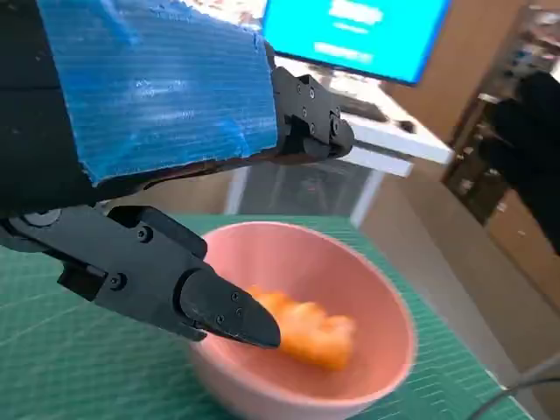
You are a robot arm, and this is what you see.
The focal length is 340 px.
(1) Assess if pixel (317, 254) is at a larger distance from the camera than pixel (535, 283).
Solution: No
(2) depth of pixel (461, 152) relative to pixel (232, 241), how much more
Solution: 273.0 cm
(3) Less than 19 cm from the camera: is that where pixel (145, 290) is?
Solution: Yes
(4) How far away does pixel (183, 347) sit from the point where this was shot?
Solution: 31.3 cm
